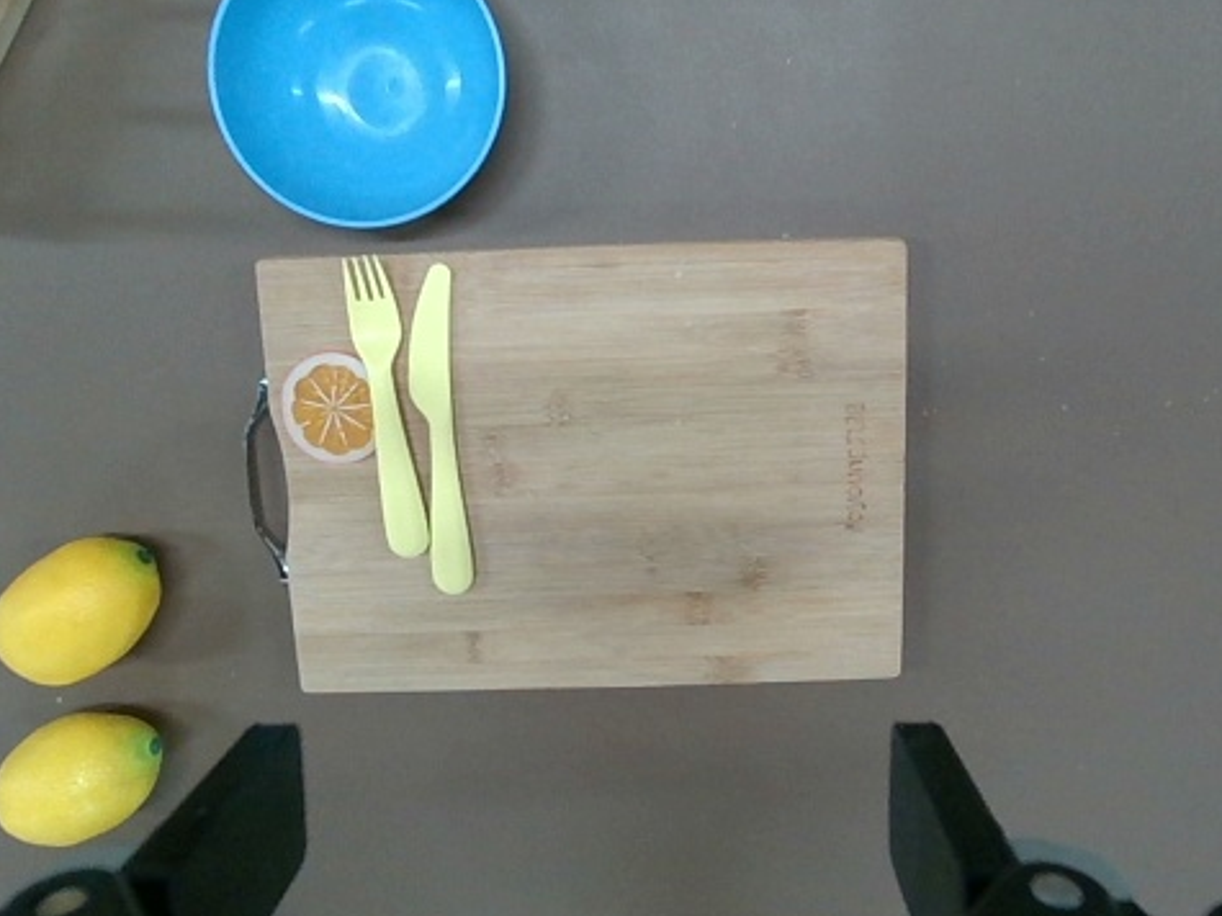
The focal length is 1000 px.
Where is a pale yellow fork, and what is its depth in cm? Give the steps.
Pixel: (384, 397)
Edges: (364, 258), (410, 555)
Size in the image = √((410 - 364)² + (555 - 258)²) = 301 px
Real size ≈ 15.6 cm
Depth = focal length × real size / size in the image = 1000 × 15.6 / 301 = 51.8 cm
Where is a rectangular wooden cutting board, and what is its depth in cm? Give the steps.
Pixel: (631, 464)
Edges: (286, 475), (903, 459)
Size in the image = √((903 - 286)² + (475 - 459)²) = 617 px
Real size ≈ 32.3 cm
Depth = focal length × real size / size in the image = 1000 × 32.3 / 617 = 52.4 cm
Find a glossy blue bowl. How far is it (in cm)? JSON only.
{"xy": [361, 70], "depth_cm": 48.4}
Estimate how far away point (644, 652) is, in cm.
54.0
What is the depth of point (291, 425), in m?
0.52
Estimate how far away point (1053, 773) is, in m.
0.56
